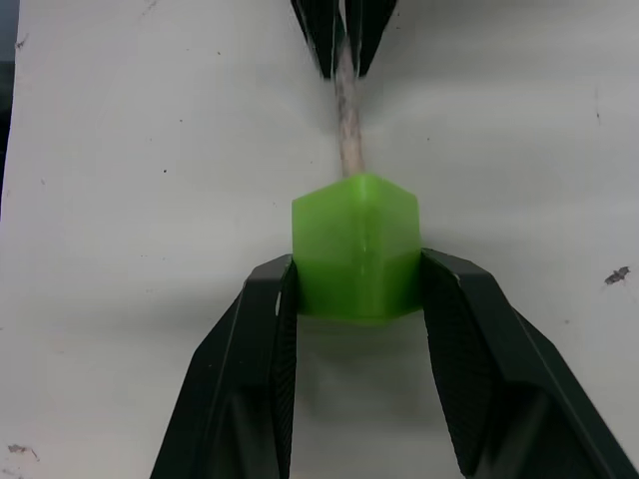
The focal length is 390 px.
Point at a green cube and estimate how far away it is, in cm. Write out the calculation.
Pixel: (355, 227)
Edges: (356, 175), (356, 322)
Span in the image = 322 - 175 = 147 px
True span ≈ 2.9 cm
Depth = focal length * true span / span in the image = 390 * 2.9 / 147 = 7.7 cm
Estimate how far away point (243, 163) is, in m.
0.11
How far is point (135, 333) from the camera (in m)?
0.10
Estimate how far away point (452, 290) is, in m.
0.07
